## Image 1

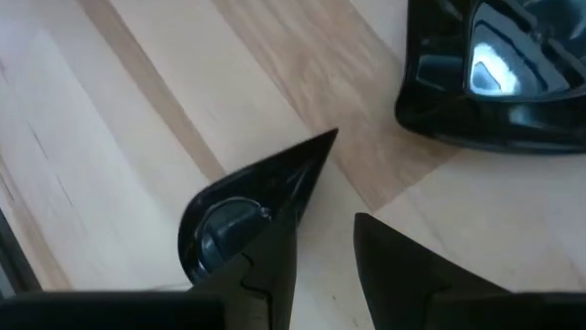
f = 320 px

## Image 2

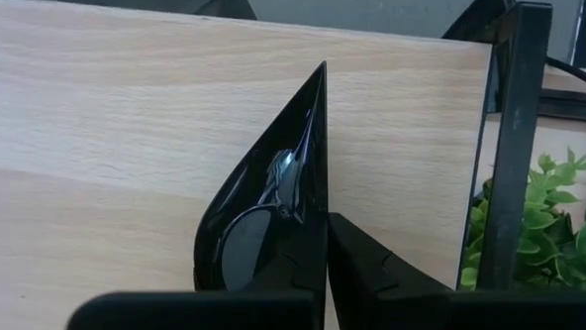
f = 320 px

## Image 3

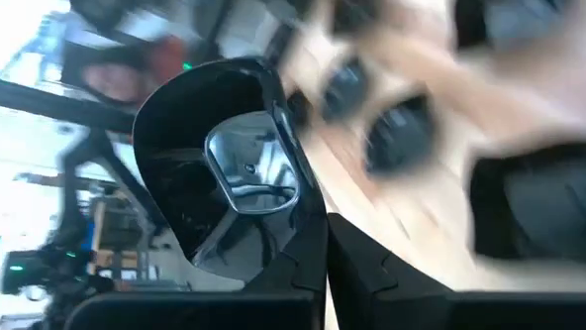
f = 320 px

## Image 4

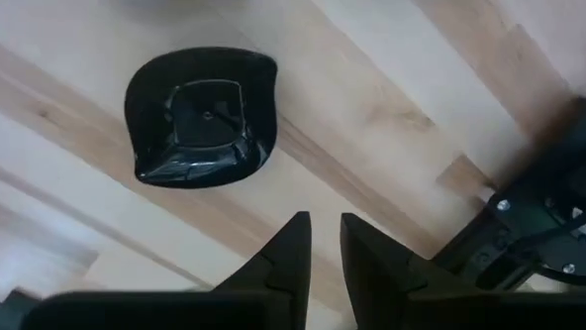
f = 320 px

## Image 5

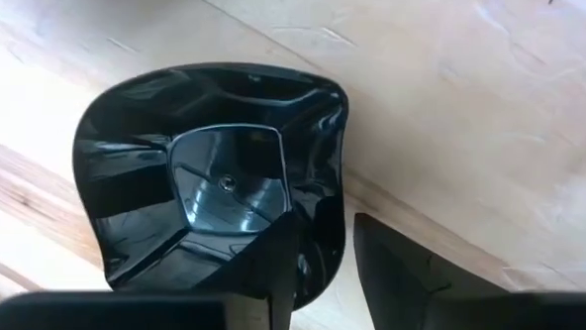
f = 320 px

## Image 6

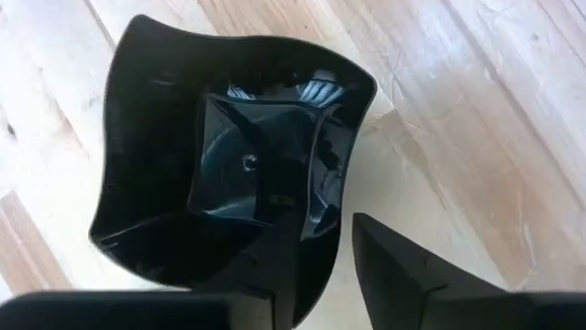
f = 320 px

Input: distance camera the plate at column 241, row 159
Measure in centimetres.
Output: 11.6 cm
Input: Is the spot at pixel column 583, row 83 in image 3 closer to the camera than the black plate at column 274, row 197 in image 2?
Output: No
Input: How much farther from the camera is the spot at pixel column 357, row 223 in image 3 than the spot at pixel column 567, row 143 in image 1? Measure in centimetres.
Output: 30.3 cm
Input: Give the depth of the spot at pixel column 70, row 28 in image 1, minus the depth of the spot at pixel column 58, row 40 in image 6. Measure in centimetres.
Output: 3.3 cm
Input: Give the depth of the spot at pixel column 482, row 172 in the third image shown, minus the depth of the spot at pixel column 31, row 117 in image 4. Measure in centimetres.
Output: 4.0 cm
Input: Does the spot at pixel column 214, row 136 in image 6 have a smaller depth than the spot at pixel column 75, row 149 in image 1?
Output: Yes
